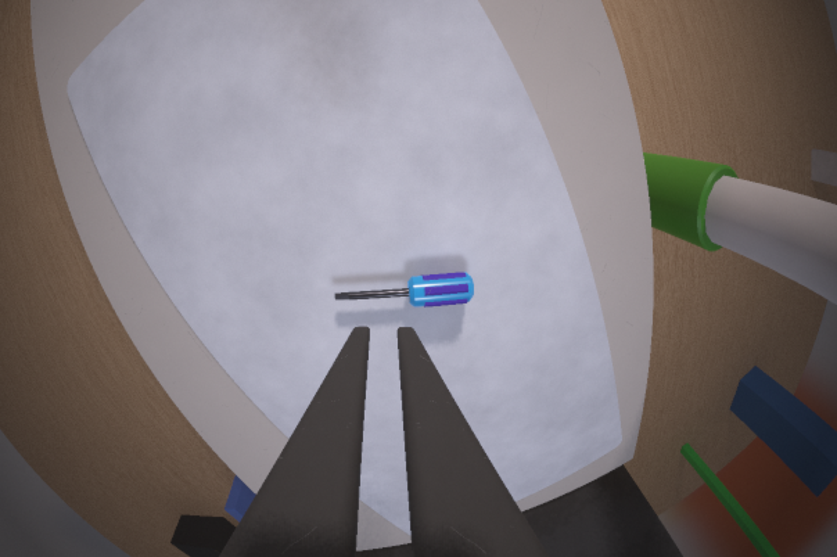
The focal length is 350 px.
| finger alignment to the surface at (542, 139) | 11.6 cm to the right, 8.2 cm up |
| left or right from the gripper to the screwdriver | right |
| jaw tip to the surface at (257, 441) distance | 28.2 cm |
